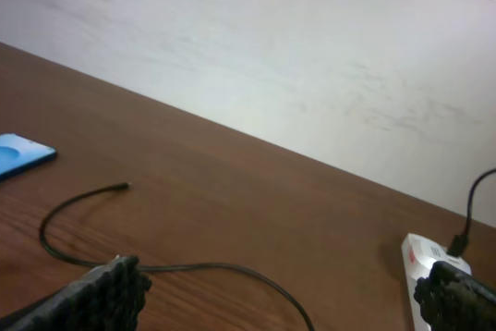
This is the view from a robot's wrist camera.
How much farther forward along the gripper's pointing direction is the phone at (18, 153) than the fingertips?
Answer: It's 26.9 cm.
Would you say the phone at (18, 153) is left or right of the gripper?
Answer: Should be left.
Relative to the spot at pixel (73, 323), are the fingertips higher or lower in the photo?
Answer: The fingertips are higher in the photo.
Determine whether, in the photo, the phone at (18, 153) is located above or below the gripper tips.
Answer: In the photo, the phone at (18, 153) is above the gripper tips.
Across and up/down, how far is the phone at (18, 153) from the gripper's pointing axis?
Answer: Shift 33.7 cm left and 7.2 cm down.
